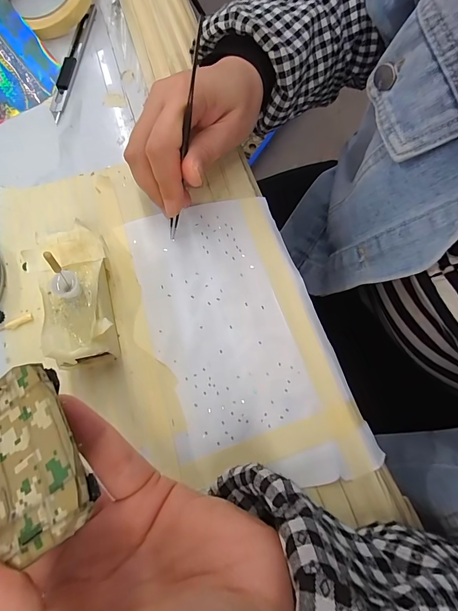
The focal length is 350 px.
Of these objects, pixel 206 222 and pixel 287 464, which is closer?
pixel 287 464

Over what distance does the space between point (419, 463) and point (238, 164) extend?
10.26 inches

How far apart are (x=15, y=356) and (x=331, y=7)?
1.176 feet

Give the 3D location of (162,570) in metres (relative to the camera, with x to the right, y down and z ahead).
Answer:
(-0.027, 0.091, 0.143)

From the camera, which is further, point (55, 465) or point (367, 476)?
point (367, 476)

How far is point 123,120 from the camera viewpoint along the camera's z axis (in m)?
0.254

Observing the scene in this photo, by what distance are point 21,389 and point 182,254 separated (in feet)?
0.484

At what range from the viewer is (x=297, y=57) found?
22.5 cm

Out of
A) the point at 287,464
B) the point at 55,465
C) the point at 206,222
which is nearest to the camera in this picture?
the point at 55,465

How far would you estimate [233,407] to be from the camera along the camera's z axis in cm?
22.5

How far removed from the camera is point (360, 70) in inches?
11.99

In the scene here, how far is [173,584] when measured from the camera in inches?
5.49

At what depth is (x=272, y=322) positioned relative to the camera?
9.35 inches

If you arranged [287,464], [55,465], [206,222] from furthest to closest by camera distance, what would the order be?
[206,222], [287,464], [55,465]

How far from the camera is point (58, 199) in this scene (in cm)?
23.5

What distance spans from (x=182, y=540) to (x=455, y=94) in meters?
0.246

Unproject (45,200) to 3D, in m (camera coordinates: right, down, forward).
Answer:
(-0.141, -0.083, 0.234)

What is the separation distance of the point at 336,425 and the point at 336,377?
28 mm

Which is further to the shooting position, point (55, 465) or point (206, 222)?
point (206, 222)

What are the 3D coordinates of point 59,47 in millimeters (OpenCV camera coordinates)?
(-160, -244, 264)

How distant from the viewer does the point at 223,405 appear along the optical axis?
224 mm

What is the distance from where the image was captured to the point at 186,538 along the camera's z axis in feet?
0.480
